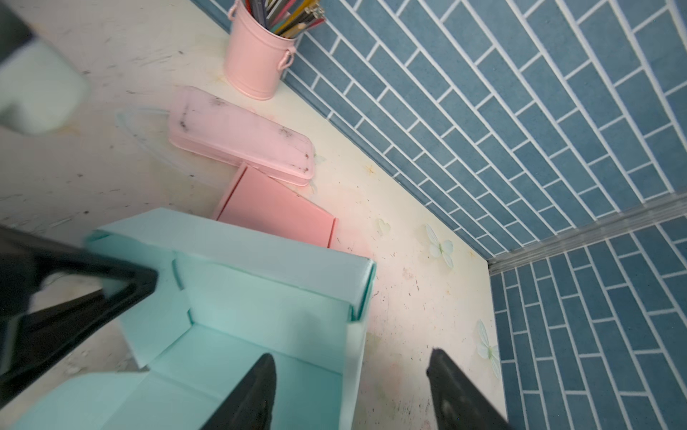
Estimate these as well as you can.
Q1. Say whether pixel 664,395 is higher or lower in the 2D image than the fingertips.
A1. lower

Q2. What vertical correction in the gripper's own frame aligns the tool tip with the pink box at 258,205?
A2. 0.033 m down

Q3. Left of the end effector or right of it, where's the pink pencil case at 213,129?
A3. left

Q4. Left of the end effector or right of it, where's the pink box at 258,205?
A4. left

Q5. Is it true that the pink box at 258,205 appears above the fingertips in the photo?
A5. yes

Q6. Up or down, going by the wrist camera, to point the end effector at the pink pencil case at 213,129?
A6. up

